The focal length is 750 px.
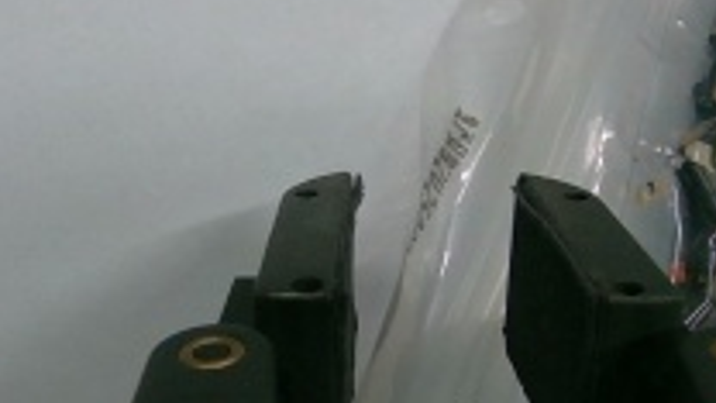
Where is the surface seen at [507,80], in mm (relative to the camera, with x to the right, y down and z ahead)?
(27, -22, 138)

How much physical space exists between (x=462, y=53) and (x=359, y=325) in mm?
63

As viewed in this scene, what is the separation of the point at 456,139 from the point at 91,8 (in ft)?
0.204

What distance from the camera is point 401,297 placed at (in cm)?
10.6

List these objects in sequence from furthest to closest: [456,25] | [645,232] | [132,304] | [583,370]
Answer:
[456,25] > [645,232] > [132,304] > [583,370]

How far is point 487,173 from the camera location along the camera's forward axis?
124 mm

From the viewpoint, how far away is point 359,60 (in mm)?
135

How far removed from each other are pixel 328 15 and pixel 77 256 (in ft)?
0.213

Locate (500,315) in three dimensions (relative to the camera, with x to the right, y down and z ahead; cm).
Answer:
(2.1, 1.7, 10.9)

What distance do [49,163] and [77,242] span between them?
0.013 m

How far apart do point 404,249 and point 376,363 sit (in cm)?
1.9

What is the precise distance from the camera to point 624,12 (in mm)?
150

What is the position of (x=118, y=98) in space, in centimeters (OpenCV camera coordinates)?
(-3.6, -1.5, 11.5)

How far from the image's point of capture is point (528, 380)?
96 millimetres

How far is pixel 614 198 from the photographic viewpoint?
0.123 metres

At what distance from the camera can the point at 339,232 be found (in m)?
0.087

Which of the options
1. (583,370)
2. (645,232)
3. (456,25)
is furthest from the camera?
(456,25)

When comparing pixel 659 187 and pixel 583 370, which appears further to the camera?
pixel 659 187

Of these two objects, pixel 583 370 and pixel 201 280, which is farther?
pixel 201 280

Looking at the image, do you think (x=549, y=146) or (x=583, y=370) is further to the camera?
(x=549, y=146)

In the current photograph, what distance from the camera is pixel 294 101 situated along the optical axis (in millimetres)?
126

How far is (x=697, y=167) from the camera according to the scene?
0.131m
